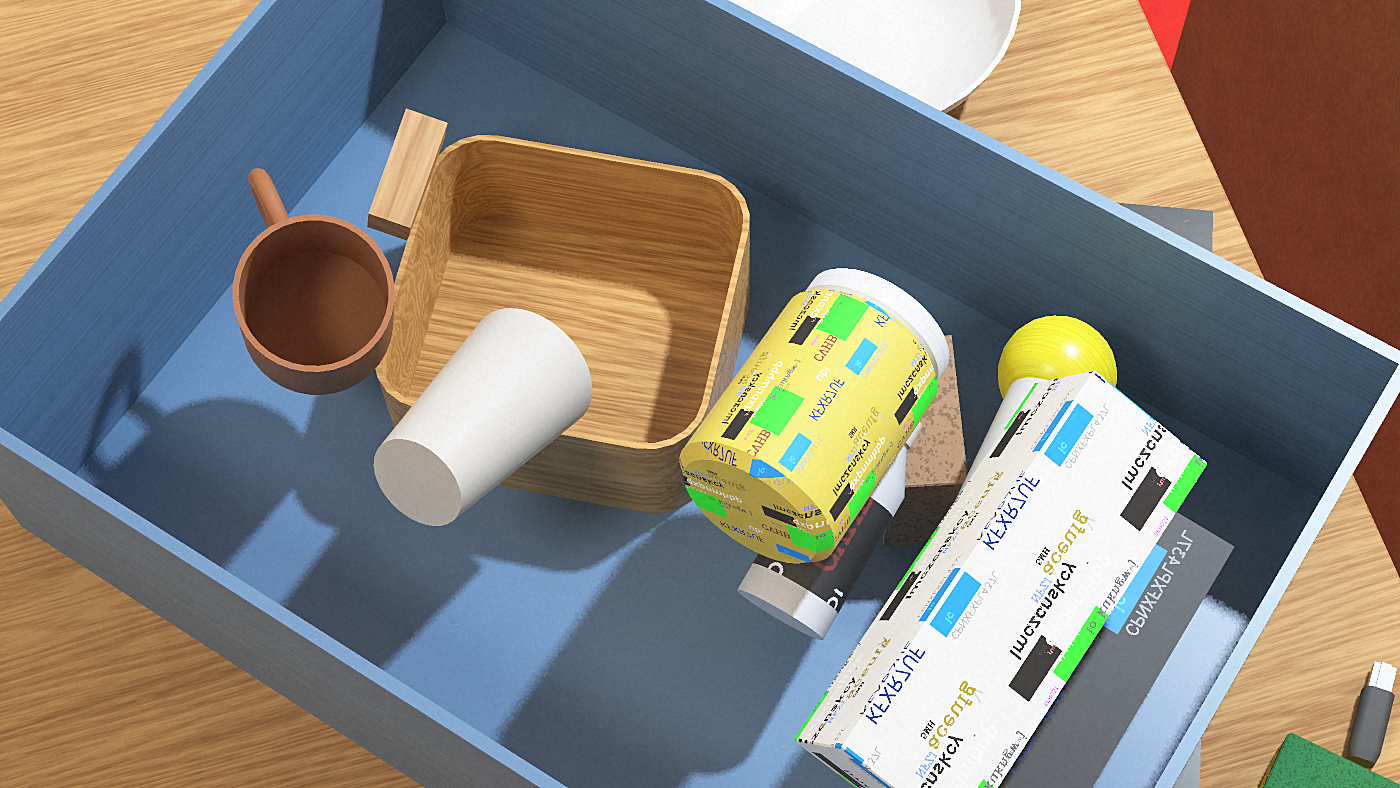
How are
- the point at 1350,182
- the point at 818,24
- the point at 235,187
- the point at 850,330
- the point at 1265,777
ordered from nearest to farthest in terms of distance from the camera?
the point at 850,330 < the point at 1265,777 < the point at 235,187 < the point at 818,24 < the point at 1350,182

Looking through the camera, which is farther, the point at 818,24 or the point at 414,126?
the point at 818,24

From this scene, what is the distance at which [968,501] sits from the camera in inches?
42.85

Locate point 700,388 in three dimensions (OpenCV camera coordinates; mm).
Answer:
(0, -3, 1308)

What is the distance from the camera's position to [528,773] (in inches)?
41.17

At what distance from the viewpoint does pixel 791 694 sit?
1.23 m

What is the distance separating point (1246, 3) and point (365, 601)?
1170mm

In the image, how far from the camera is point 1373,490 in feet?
6.95

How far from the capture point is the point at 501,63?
55.41 inches

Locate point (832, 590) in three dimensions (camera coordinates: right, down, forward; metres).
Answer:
(0.065, 0.097, 1.152)

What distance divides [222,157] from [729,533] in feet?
1.18

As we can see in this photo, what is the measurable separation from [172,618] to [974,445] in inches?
17.47

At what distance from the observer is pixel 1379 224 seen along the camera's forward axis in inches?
76.59

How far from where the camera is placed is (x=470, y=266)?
52.94 inches

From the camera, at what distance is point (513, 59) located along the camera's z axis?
1408mm

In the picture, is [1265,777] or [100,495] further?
[1265,777]

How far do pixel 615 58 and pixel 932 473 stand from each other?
1.036 feet
